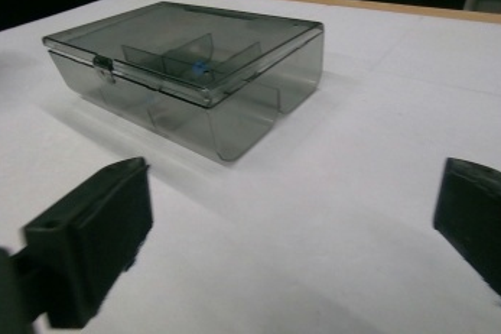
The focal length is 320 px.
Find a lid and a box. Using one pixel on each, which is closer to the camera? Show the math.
Lid: at (189, 49), depth: about 28.4 cm
Box: at (210, 90), depth: about 15.7 cm
Depths: 15.7 < 28.4
Answer: box
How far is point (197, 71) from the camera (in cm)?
24.7
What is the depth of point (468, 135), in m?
0.20
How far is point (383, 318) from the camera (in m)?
0.12
